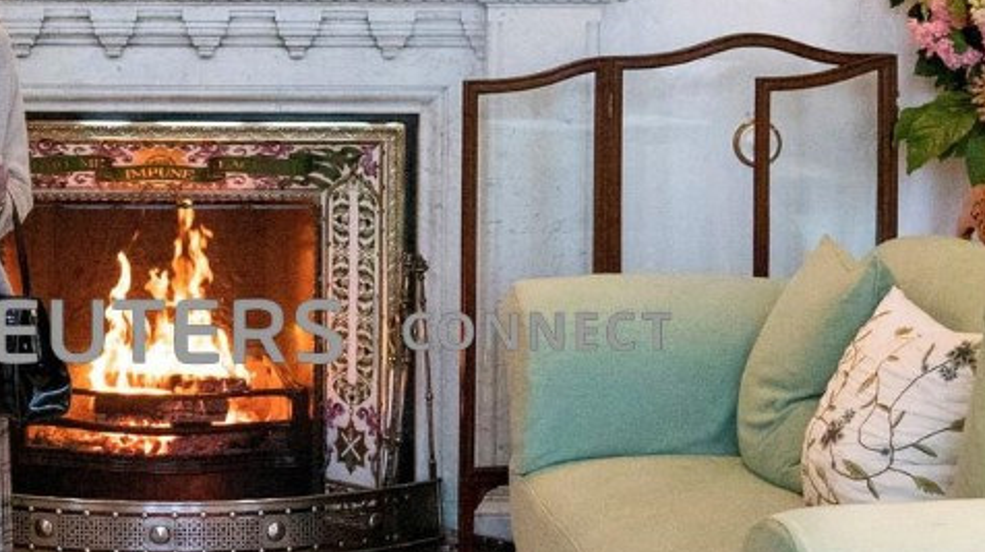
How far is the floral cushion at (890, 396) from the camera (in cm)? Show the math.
Edges: (890, 287), (890, 502)
Physical span ≈ 30.0 cm
Apparent span = 502 - 287 = 215 px
Focal length ≈ 2120 px
Distance from the camera = focal length · physical span / apparent span = 2120 · 30.0 / 215 = 295.8 cm
